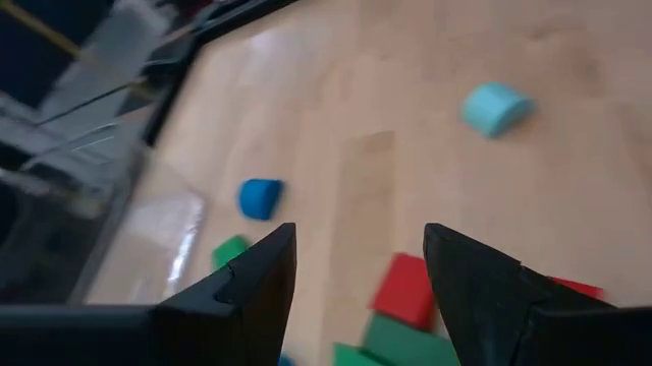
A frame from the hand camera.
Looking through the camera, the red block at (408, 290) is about 18.2 cm away.
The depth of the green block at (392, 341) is 17.7 cm.
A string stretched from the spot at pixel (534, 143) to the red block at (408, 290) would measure 12.7 cm.
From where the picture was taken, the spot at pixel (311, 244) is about 25.4 cm away.
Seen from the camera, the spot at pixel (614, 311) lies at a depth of 4.3 cm.
